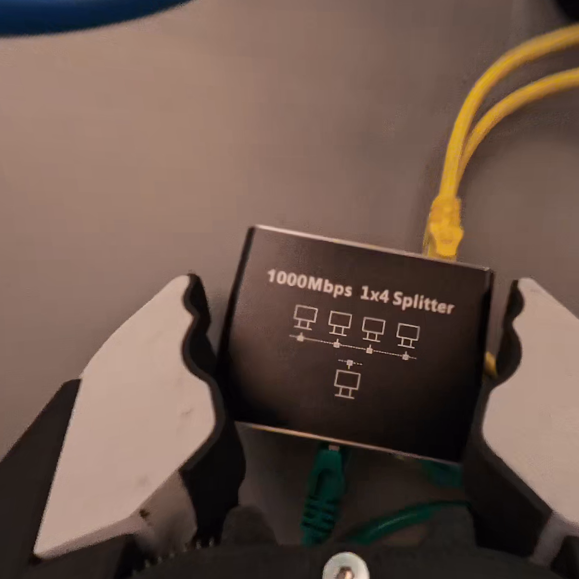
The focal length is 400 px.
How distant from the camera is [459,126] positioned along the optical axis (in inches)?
5.90

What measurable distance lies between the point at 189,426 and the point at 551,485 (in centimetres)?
6.3

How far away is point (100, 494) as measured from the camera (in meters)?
0.069

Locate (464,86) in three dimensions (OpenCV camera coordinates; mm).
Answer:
(78, -88, 166)

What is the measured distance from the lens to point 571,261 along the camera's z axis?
157 millimetres

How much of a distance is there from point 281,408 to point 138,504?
2.32 inches

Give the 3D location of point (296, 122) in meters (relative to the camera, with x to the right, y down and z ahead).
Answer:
(0.005, -0.067, 0.167)

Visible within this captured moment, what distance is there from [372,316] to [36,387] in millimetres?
123

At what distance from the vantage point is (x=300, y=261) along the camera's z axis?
13.0 centimetres

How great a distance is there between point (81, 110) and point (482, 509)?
186mm

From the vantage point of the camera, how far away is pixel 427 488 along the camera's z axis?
0.149 m

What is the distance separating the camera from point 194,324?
106mm

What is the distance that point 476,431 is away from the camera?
0.221 ft

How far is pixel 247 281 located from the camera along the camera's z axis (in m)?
0.131

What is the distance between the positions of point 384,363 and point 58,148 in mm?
144

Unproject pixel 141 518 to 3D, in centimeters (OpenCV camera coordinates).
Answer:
(-2.1, 3.5, 6.4)

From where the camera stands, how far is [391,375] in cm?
11.8
